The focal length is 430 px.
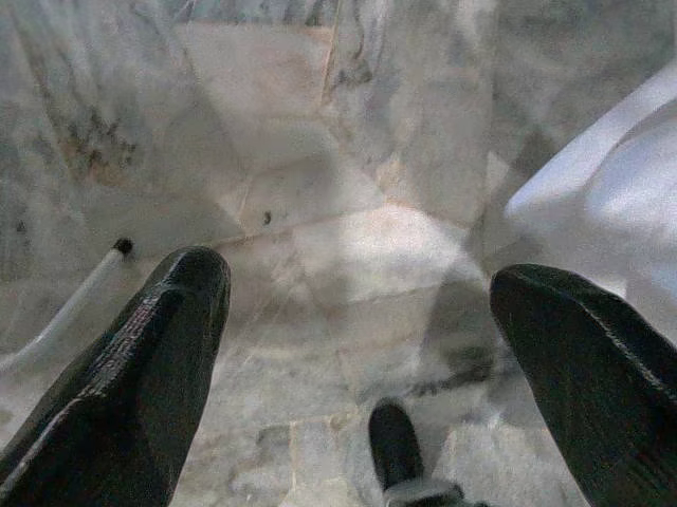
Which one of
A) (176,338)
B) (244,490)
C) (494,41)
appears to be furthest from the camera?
(494,41)

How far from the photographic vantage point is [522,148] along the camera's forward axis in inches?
27.77

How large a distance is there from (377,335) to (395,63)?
0.483m

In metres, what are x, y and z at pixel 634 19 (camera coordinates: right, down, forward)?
(0.562, -0.447, 0.790)

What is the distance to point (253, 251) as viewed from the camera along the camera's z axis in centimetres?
70.5

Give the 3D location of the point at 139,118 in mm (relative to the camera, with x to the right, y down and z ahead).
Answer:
(-368, -255, 787)

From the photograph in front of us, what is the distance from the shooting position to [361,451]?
619mm

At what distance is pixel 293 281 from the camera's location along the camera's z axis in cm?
68.8

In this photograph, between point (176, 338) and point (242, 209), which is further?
point (242, 209)

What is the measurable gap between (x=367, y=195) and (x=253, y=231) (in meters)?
0.200

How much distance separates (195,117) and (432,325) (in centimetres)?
55.6

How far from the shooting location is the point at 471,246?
0.676 meters

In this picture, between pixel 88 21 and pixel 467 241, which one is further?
pixel 88 21

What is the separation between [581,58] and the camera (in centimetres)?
75.4

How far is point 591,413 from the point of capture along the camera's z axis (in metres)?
0.068

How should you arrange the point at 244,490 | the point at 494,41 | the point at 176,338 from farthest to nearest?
1. the point at 494,41
2. the point at 244,490
3. the point at 176,338

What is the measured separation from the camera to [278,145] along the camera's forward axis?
0.746 meters

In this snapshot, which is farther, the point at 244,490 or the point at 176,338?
the point at 244,490

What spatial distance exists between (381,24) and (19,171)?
0.725 meters

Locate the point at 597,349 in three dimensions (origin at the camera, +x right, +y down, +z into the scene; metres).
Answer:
(0.042, 0.015, 0.067)

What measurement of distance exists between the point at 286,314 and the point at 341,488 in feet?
0.873

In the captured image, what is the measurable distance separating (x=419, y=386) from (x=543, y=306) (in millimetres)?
588

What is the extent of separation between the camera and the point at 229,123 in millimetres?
766
